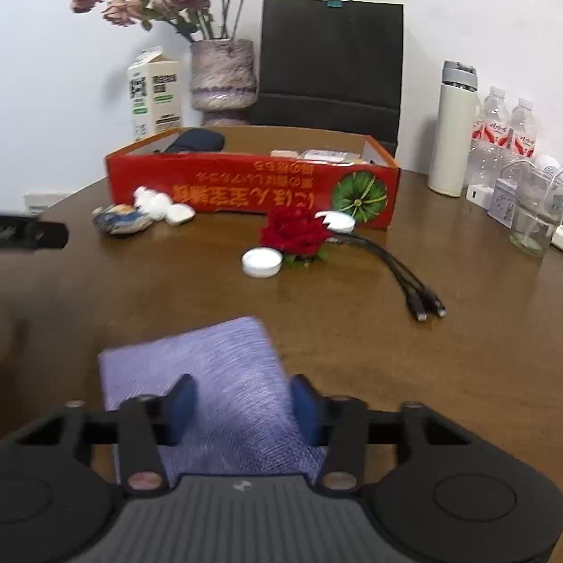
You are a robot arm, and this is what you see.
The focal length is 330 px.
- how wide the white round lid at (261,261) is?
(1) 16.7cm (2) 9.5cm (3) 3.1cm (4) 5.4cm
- (3)
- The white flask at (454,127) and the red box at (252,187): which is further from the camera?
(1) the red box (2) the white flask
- (2)
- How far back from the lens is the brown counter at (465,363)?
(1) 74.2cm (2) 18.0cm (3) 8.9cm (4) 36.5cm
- (2)
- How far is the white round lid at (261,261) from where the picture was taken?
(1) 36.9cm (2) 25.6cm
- (2)
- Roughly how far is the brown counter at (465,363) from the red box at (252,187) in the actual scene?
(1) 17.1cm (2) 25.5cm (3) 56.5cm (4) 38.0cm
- (2)
